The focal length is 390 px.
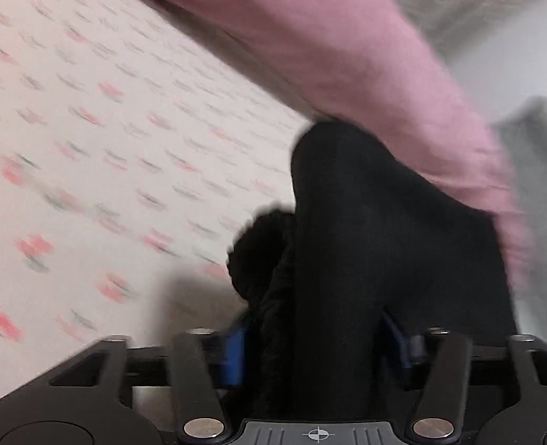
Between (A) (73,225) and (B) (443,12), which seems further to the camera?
(B) (443,12)

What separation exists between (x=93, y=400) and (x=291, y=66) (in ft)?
1.610

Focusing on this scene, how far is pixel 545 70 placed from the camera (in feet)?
5.322

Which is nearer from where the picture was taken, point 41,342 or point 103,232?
point 41,342

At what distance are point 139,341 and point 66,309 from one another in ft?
0.126

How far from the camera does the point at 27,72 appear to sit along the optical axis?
0.200 m

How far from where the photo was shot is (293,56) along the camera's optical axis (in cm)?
47.7

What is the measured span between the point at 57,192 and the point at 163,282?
0.243 feet

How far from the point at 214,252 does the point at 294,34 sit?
32.7cm

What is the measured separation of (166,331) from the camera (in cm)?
18.6

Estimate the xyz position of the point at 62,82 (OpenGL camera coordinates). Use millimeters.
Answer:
(-144, 91, -222)

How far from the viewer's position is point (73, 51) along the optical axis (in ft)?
0.801

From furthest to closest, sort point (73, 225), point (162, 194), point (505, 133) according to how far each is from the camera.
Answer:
point (505, 133) > point (162, 194) > point (73, 225)

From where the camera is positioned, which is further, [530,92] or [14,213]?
[530,92]

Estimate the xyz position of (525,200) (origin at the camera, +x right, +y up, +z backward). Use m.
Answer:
(0.999, 0.086, -1.323)

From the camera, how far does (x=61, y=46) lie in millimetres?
236

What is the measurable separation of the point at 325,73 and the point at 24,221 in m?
0.442

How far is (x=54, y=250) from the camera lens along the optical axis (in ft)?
0.532

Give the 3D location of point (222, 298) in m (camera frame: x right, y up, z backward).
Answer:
(-0.031, -0.045, -0.229)

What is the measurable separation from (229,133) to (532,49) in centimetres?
226.4

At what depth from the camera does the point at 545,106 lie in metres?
1.466

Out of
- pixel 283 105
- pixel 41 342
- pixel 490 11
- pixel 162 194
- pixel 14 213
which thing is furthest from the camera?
pixel 490 11

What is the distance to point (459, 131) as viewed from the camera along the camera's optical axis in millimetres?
696
